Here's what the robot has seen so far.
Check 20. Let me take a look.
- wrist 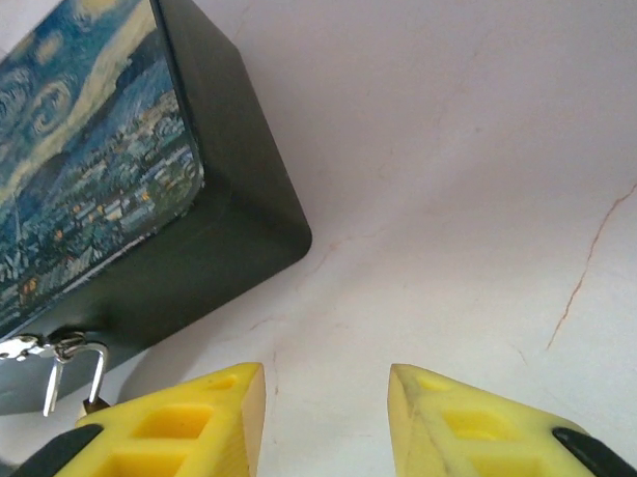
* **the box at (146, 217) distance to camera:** 14.9 centimeters
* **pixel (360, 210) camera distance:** 20.5 centimeters
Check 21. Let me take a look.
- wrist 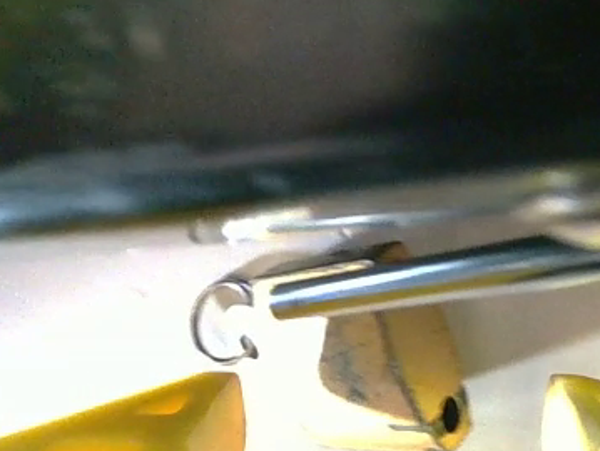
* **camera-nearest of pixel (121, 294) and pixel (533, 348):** pixel (533, 348)
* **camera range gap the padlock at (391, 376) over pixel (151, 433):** 2.8 centimeters
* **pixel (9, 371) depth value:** 15.0 centimeters
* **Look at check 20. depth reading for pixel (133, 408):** 7.0 centimeters
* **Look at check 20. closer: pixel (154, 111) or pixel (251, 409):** pixel (251, 409)
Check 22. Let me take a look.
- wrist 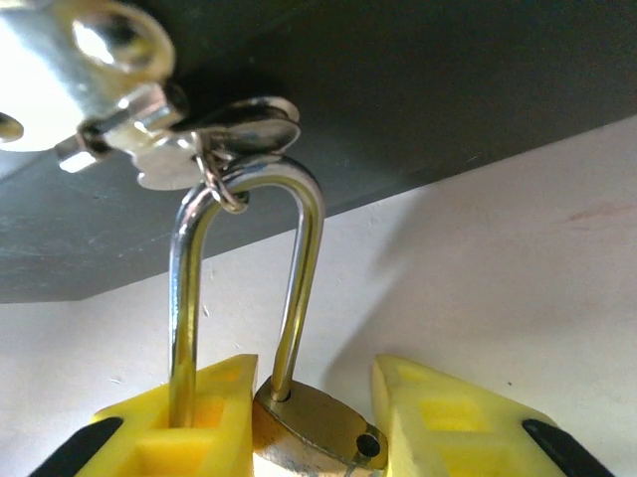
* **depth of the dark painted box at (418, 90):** 5.9 centimeters
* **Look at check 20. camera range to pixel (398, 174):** 20.0 centimeters
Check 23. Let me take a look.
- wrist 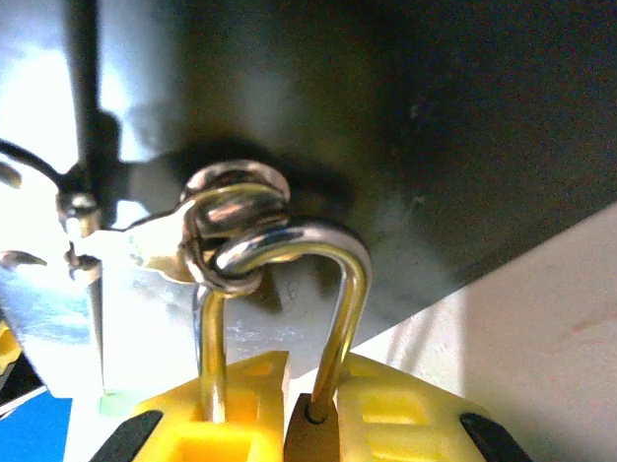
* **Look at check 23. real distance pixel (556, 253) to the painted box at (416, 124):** 4.2 centimeters
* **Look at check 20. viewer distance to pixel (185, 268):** 17.5 centimeters
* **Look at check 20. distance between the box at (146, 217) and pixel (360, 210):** 10.1 centimeters
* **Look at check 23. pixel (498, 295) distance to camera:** 7.8 centimeters
